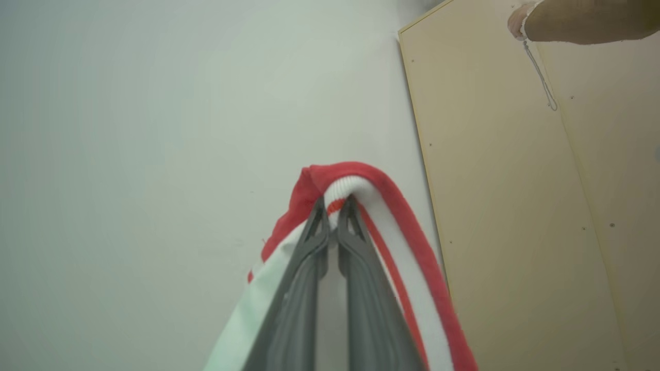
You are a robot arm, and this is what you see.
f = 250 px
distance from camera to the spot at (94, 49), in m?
~0.37 m
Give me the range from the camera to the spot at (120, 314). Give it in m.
~0.38 m
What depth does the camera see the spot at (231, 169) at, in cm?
~50 cm
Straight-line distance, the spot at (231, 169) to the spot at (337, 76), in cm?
~42 cm
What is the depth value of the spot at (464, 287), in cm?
~72 cm
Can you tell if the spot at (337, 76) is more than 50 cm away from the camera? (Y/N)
Y
